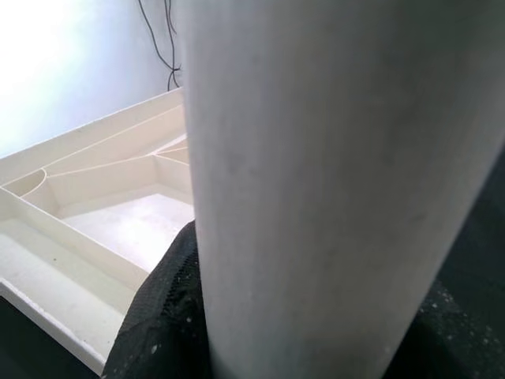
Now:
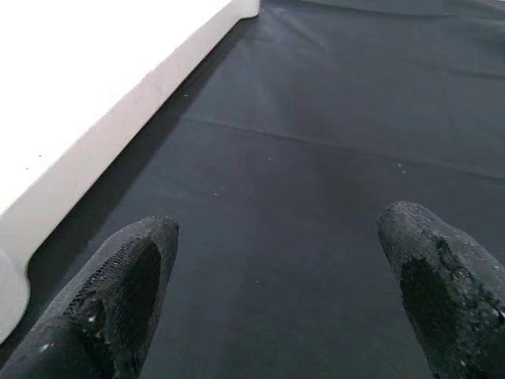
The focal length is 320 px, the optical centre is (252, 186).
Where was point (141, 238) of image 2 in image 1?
on the gripper
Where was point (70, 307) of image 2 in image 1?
on the gripper
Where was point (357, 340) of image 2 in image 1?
out of view
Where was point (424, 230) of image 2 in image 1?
on the gripper
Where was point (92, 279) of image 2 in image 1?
on the gripper
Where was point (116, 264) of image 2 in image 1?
on the gripper
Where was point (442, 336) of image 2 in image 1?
on the gripper
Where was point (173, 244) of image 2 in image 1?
on the gripper
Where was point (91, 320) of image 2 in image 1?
on the gripper
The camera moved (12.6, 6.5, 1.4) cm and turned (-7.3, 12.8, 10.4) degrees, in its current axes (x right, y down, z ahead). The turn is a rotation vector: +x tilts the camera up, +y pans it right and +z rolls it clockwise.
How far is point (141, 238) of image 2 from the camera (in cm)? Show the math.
Match in image 1: it moves with the camera, so can't triangulate
Estimated depth ≈ 7.7 cm
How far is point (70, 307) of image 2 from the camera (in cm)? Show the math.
Match in image 1: it moves with the camera, so can't triangulate
Estimated depth ≈ 6.0 cm
